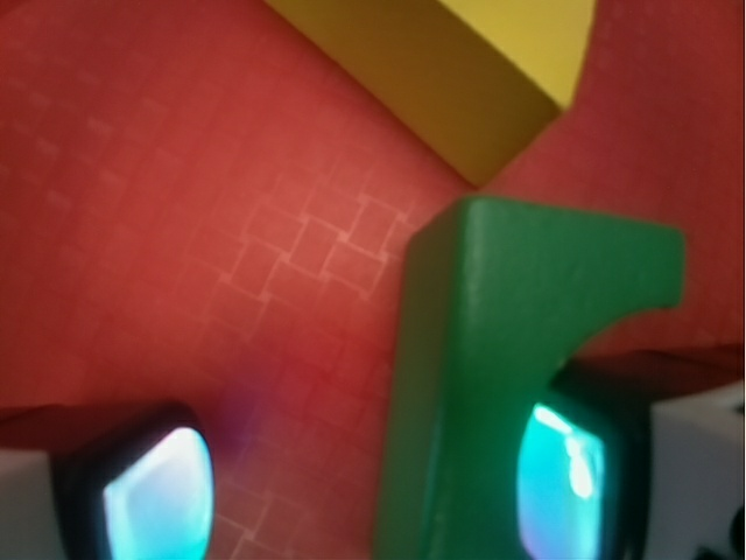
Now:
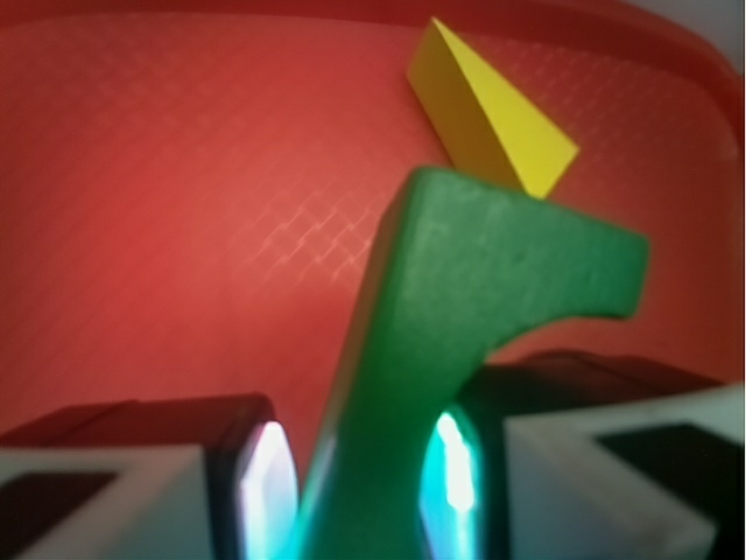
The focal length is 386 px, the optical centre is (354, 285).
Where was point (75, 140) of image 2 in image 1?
out of view
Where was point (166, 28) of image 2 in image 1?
out of view
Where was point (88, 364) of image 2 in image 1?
out of view
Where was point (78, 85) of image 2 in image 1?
out of view
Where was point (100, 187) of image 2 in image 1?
out of view
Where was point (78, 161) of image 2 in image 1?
out of view
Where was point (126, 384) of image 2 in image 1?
out of view
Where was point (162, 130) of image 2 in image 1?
out of view
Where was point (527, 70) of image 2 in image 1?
out of view
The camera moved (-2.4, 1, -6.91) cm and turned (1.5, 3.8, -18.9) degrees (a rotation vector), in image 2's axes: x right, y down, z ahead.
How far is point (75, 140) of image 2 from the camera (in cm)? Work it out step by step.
Match in image 1: out of view, so can't triangulate
Estimated depth ≈ 12.7 cm
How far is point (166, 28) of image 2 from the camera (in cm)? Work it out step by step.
Match in image 1: out of view, so can't triangulate
Estimated depth ≈ 13.1 cm
